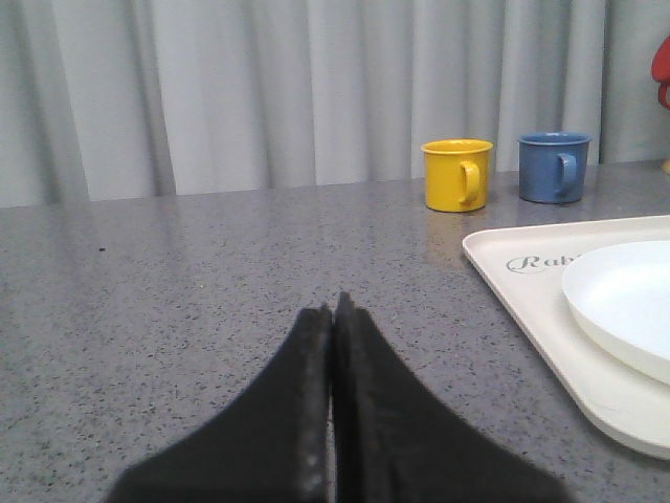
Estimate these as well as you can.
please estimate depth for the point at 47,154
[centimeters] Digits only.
72.4
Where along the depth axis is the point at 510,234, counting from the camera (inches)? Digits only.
17.8
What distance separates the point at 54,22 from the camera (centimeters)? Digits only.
65.1
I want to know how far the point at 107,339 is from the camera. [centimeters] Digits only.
34.6
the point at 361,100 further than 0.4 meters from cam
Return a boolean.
True
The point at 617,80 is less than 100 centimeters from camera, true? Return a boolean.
True
